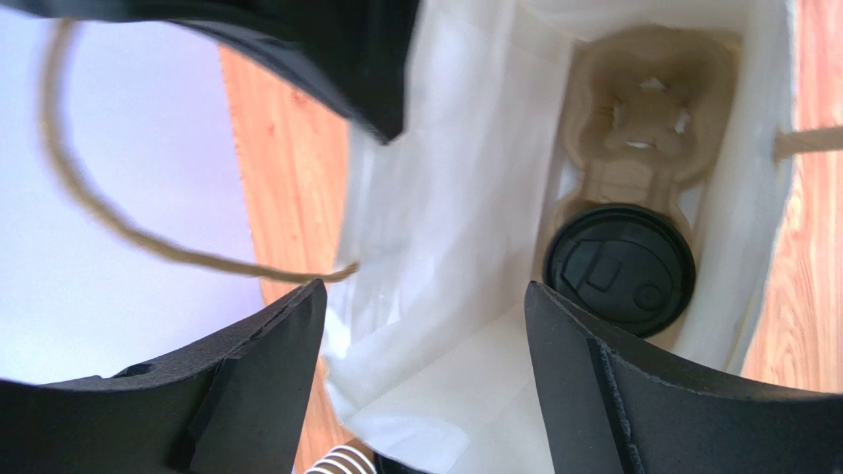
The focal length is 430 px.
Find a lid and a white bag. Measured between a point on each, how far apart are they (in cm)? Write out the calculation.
Lid: pixel (619, 261), depth ≈ 25.8 cm
White bag: pixel (452, 199), depth ≈ 23.9 cm
Difference across the image ≈ 10.8 cm
Depth difference = 25.8 − 23.9 = 1.9 cm
Straight-line distance = √(difference across the image² + depth difference²) = √(10.8² + 1.9²) = 11.0 cm
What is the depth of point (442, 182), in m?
0.23
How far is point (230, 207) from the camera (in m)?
0.62
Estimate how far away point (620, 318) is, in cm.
26.3
